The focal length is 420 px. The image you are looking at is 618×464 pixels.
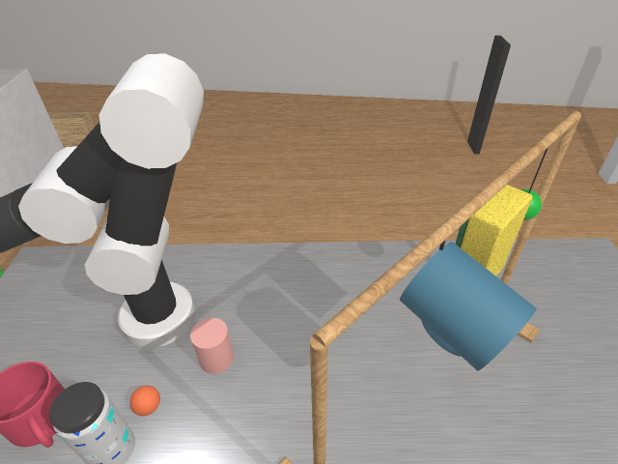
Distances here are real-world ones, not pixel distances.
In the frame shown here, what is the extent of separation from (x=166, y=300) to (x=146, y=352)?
9.8 cm

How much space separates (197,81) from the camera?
0.53m

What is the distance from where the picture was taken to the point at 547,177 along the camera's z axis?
56.8 centimetres

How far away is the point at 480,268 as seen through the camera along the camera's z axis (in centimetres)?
37.4

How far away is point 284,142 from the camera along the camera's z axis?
9.141ft

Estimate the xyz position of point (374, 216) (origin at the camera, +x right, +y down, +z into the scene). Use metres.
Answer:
(0.340, -0.083, 2.205)

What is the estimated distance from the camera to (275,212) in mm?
2244

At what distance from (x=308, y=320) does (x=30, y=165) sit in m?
1.93

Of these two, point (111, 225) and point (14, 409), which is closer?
point (111, 225)

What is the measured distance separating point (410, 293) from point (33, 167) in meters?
2.26

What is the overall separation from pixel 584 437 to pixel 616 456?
0.133 ft

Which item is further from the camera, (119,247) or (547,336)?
(547,336)

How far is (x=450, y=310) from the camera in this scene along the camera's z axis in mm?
360

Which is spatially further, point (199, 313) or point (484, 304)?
point (199, 313)

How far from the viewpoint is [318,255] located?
88.6cm

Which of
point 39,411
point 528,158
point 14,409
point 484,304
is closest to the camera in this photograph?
point 484,304

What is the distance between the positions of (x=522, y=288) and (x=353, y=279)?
1.058 ft

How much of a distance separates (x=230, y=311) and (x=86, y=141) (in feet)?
1.27

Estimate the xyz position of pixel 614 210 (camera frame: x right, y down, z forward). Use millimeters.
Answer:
(1594, -113, 2203)

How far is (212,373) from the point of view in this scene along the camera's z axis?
0.69 meters

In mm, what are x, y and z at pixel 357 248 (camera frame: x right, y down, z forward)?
(104, 36, 899)

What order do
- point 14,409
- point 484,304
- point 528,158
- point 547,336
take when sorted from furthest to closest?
point 547,336
point 14,409
point 528,158
point 484,304

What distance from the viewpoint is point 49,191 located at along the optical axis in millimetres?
545
